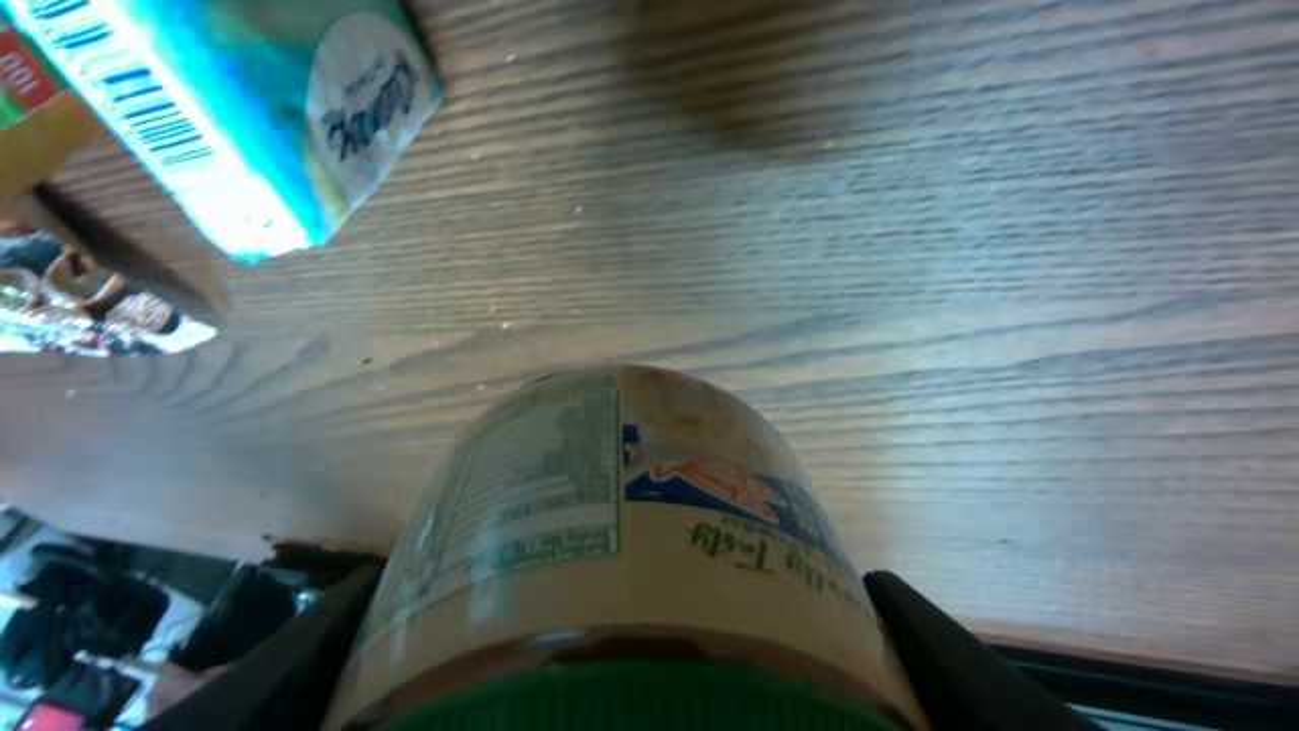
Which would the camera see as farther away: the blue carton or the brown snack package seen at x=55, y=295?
It's the brown snack package.
